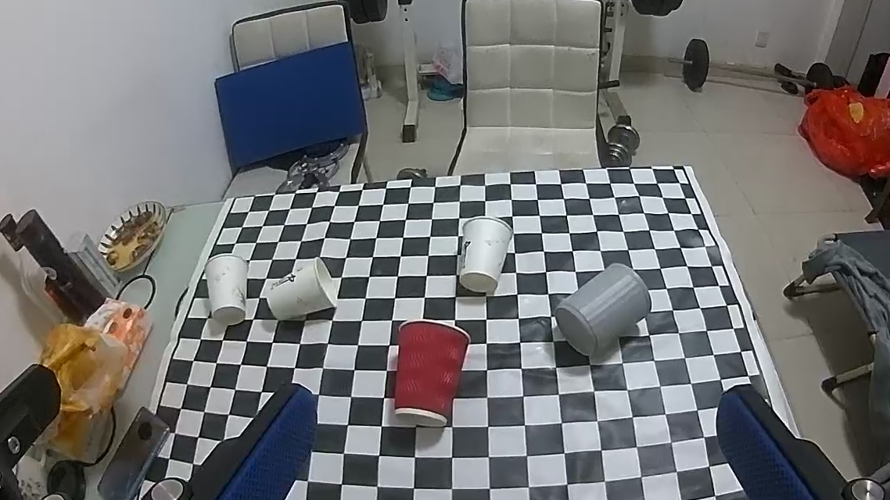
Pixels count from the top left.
To increase the gap between the grey ribbed mug and the red ribbed paper cup at pixel (430, 348) by moving only the grey ribbed mug, do I sweep it right or left in the image?
right
If the photo is trimmed a little at a time from the top, which of the white cup at pixel (486, 236) or the red ribbed paper cup at pixel (430, 348) gets cut off first?
the white cup
With a barrier placed midway between the red ribbed paper cup at pixel (430, 348) and the grey ribbed mug, which side of it in the image, left or right, would the arm reach to grab the grey ribbed mug?
right
